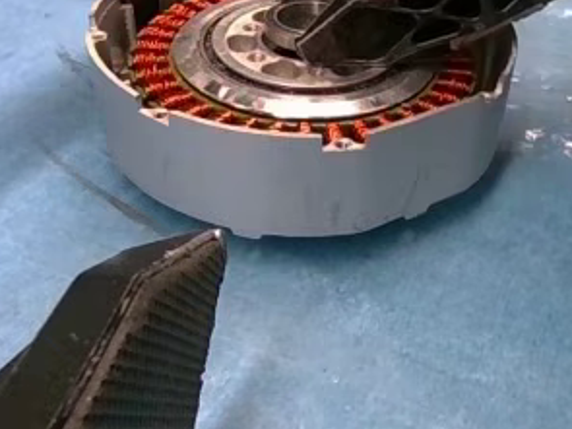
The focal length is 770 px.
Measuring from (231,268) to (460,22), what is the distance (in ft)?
0.216

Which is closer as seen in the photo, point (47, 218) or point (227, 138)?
point (227, 138)

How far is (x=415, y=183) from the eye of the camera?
14.7 cm

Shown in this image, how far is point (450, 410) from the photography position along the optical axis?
0.128 m

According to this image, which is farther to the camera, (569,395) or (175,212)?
(175,212)

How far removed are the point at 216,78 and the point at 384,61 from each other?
0.113 ft

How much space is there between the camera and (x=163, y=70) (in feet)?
0.541

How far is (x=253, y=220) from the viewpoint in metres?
0.147

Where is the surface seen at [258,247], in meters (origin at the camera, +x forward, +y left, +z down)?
(0.160, 0.005, 0.007)

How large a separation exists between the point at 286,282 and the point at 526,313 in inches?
1.86

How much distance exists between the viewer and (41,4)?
0.239 metres

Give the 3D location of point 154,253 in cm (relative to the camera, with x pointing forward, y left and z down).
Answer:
(9.1, 1.5, 0.4)

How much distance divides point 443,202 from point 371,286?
0.032 m

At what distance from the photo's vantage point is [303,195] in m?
0.141

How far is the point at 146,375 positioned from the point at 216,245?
27 mm

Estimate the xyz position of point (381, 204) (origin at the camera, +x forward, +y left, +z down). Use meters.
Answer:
(0.146, -0.018, -0.002)

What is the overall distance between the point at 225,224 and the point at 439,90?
0.167 feet

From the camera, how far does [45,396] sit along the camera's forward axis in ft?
0.229

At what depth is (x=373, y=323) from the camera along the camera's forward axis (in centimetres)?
14.3

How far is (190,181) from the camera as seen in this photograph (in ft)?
0.482

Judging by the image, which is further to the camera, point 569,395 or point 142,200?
point 142,200

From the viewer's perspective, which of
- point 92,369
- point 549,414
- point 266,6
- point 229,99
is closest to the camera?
point 92,369

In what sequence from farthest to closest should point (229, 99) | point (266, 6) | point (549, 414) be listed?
point (266, 6)
point (229, 99)
point (549, 414)
